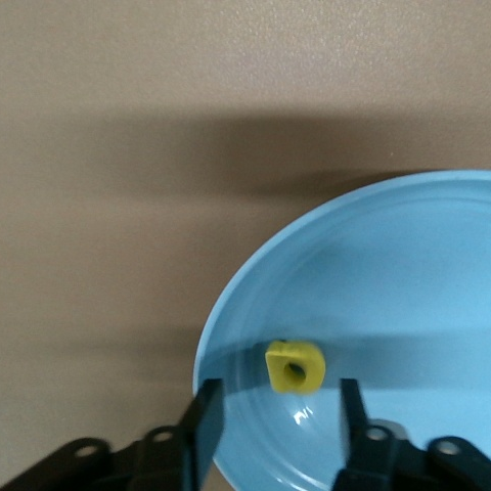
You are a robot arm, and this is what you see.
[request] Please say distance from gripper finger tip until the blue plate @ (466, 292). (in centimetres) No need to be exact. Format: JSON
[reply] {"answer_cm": 9}
